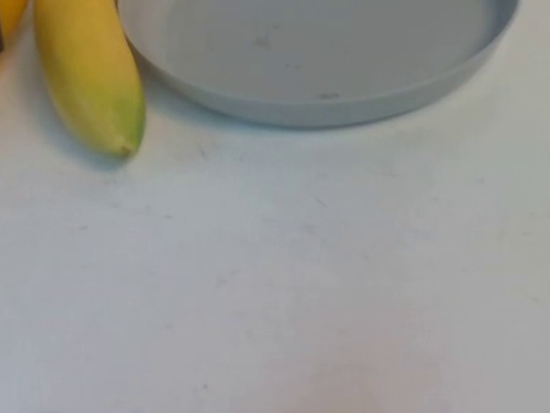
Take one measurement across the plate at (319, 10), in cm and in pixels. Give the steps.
Actual span ~ 16.5 cm
Opposite edges: (119, 10), (516, 10)
Span in pixels = 516 - 119 = 397 px
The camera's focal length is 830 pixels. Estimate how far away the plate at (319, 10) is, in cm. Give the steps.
Depth = focal length * actual span / span in pixels = 830 * 16.5 / 397 = 34.5 cm
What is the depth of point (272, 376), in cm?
24.0
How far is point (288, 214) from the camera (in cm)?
28.6
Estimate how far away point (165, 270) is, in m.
0.268
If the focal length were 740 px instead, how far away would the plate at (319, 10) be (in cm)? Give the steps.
Depth = focal length * actual span / span in pixels = 740 * 16.5 / 397 = 30.8 cm
